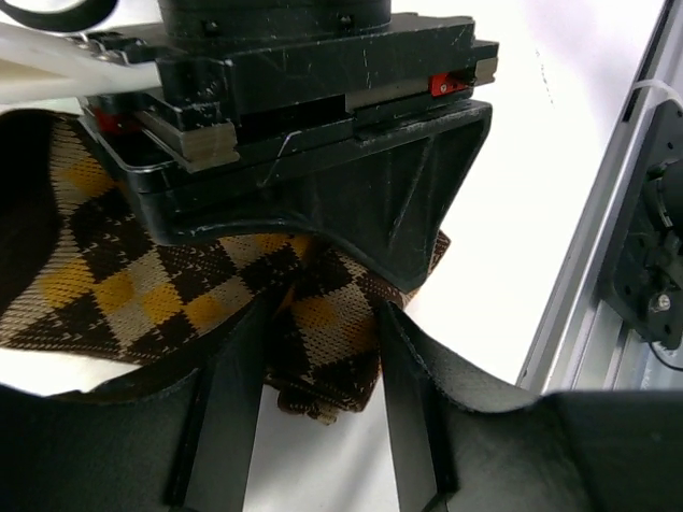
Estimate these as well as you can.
Input: Checking: how far is the spot at pixel column 317, row 337 from the table rail near column 600, row 267?
Output: Roughly 21.5 centimeters.
Input: How far does the table rail near column 600, row 267 lie from the point of view of this shot?
Output: I'd estimate 26.6 centimeters.
Input: how far is the spot at pixel column 356, row 114 from the spot at pixel column 176, row 366 in real life
Output: Somewhere around 6.6 centimeters.
Input: Is the spot at pixel column 535, row 325 less than 40 centimeters out from the lens? (yes/no)
Output: Yes.
Input: the camera and the spot at pixel column 317, row 337 more than 30 centimeters apart? (yes/no)
Output: No.
Input: From where the camera sits, does the spot at pixel column 212, row 396 lie nearer than the spot at pixel column 265, row 392? (yes/no)
Output: Yes.
